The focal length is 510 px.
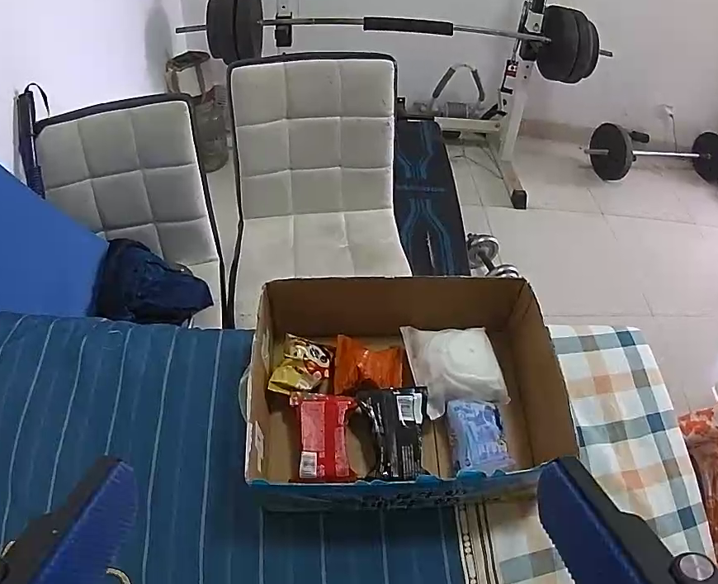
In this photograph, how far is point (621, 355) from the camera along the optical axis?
0.69m

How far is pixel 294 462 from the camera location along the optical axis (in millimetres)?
567

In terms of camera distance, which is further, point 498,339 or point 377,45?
point 377,45

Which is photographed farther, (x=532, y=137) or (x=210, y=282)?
(x=532, y=137)

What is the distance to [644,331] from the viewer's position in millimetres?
1679

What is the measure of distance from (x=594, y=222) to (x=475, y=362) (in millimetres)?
1778

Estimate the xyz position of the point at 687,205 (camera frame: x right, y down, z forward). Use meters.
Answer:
(1.756, -0.476, 2.268)

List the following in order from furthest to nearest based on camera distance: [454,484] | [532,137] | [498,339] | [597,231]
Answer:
[532,137] > [597,231] > [498,339] > [454,484]

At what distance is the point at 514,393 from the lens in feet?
2.09

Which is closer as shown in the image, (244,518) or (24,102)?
(244,518)

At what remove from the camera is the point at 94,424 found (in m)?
0.57

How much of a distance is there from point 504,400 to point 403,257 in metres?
0.69

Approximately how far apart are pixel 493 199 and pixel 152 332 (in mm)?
1750

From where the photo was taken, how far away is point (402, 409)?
57.6cm

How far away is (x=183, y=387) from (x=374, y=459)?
0.26 meters

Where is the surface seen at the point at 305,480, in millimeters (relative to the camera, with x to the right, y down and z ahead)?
(-58, 208, 532)

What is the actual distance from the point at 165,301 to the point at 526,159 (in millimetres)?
1937

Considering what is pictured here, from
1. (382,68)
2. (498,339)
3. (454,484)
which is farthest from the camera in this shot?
(382,68)

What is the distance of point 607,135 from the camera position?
220.1 cm

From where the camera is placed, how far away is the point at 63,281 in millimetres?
912

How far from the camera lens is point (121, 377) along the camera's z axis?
61.9 centimetres

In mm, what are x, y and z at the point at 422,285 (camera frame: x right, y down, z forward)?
(79, -8, 626)

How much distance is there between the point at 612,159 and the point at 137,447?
2.39 meters
